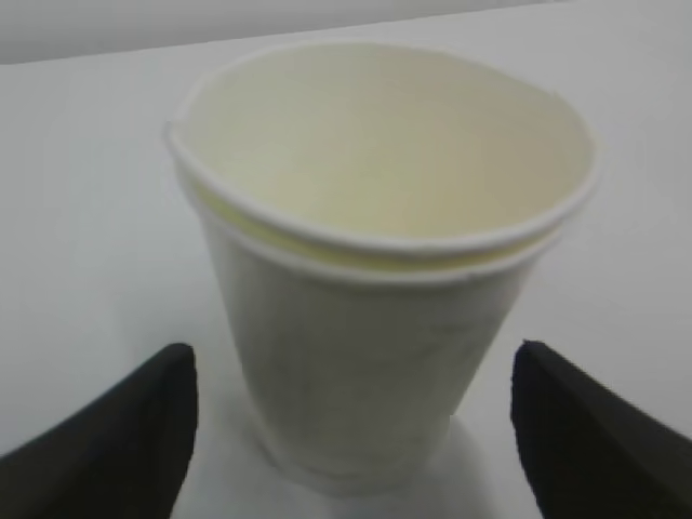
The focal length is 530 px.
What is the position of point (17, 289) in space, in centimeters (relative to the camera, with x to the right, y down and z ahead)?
(-10.6, 1.5, 17.3)

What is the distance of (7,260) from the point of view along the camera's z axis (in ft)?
0.60

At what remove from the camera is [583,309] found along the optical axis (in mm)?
185

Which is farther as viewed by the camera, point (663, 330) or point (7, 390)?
point (663, 330)

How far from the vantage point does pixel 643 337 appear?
0.584 feet

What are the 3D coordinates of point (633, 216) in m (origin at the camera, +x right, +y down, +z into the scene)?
(0.123, -0.011, 0.231)

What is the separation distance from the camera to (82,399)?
5.73 inches

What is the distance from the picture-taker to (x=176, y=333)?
0.17 meters

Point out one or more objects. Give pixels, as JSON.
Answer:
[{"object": "paper cup", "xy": [373, 293]}]

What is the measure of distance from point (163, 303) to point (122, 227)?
0.04 meters

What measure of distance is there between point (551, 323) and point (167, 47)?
297mm

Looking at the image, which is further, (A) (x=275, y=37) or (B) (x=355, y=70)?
(A) (x=275, y=37)

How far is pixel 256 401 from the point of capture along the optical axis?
132mm

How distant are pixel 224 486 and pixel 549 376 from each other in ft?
0.27

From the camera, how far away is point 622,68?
361 millimetres

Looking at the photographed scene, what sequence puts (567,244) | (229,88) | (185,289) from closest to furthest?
(229,88)
(185,289)
(567,244)

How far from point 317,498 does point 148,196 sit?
0.457 ft

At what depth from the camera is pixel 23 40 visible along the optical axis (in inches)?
12.28
